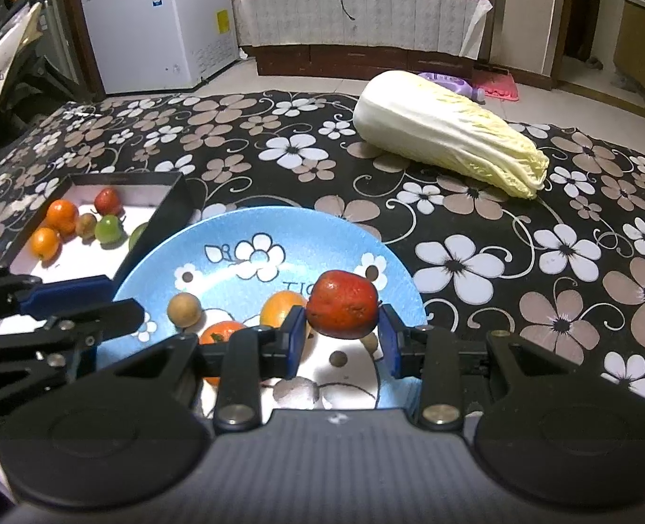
how much farther the blue plate at (x=239, y=239) is than the point at (x=541, y=391) (millimetres): 206
the point at (x=67, y=312) depth estimate (millimetres): 127
the point at (x=294, y=77) distance from viewpoint (millimetres): 1688
the point at (x=532, y=321) camera distance (millimetres): 218
nearest pick (the point at (x=488, y=235), the point at (x=562, y=71)): point at (x=488, y=235)
the point at (x=284, y=193) depth (millimetres): 328
